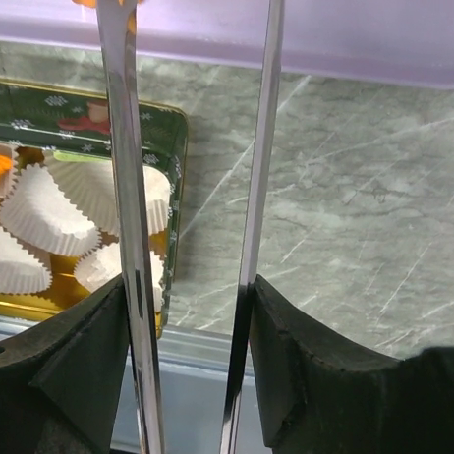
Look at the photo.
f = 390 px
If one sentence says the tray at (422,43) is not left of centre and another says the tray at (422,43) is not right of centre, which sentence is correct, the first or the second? The first.
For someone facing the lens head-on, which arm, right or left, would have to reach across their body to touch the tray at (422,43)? Right.
